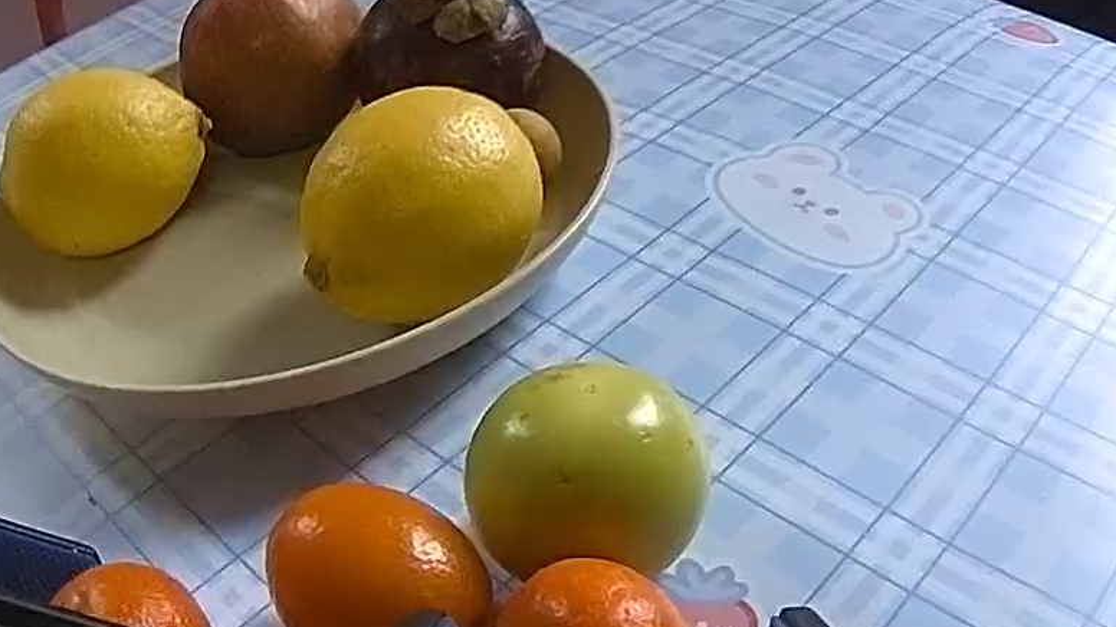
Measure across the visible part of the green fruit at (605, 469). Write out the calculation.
Real size ~ 4.6 cm
Endpoints: (464, 471), (708, 468)
Size in pixels = sqrt((708 - 464)**2 + (471 - 468)**2) = 244 px
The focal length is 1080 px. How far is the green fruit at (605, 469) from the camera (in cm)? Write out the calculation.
Depth = focal length * real size / size in pixels = 1080 * 4.6 / 244 = 20.4 cm
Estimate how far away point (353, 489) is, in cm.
20.0
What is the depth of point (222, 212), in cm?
31.9
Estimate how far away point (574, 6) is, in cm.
42.7
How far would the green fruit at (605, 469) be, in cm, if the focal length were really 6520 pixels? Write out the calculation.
Depth = focal length * real size / size in pixels = 6520 * 4.6 / 244 = 122.9 cm
